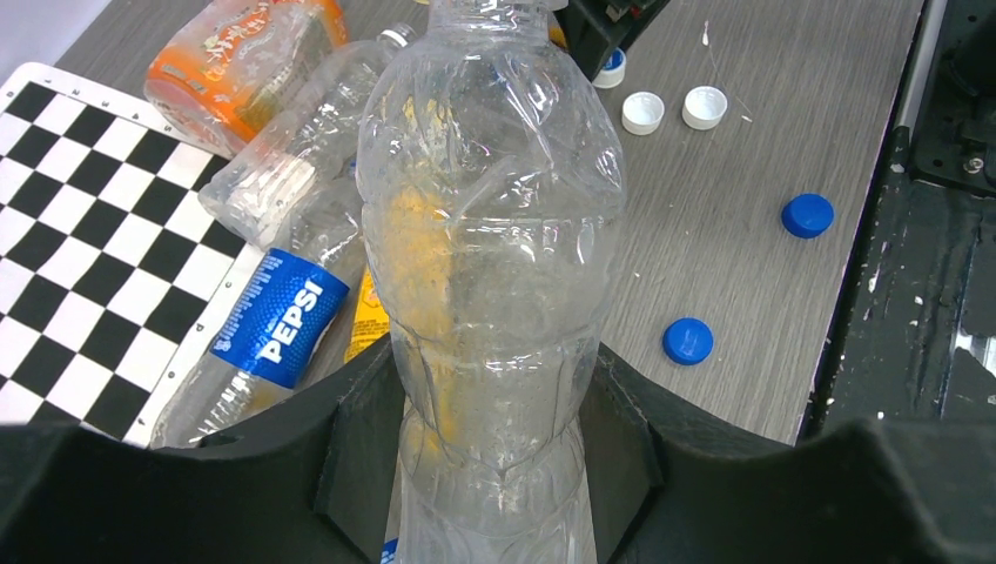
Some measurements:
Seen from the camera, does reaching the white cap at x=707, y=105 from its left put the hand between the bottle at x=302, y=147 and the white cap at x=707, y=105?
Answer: Yes
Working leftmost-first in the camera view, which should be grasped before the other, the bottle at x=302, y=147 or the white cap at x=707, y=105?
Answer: The bottle
